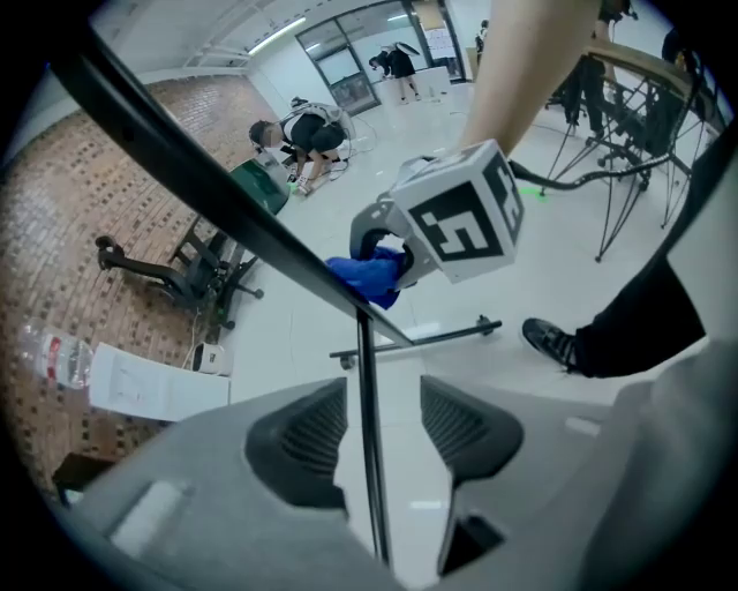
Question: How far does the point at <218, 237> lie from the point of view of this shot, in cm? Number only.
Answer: 82.8

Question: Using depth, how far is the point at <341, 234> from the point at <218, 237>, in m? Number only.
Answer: 0.785

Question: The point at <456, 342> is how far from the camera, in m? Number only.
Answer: 0.506

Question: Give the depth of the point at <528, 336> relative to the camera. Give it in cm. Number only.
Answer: 40.2

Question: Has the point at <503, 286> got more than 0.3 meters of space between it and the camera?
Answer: Yes.

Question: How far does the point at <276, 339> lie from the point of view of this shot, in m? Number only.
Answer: 0.836

